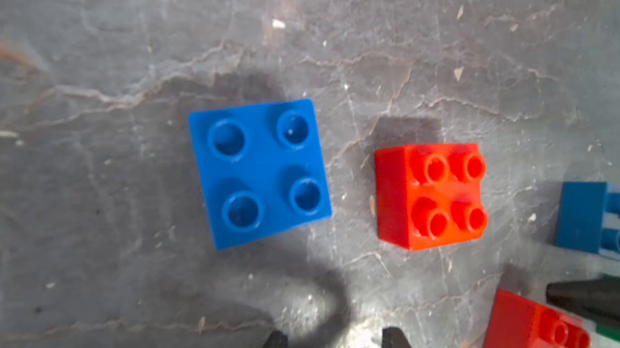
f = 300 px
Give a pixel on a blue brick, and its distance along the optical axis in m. column 260, row 173, 0.07m
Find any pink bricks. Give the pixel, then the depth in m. I don't see the pink bricks anywhere in the frame.
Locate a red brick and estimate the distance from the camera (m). column 432, row 196, 0.10m
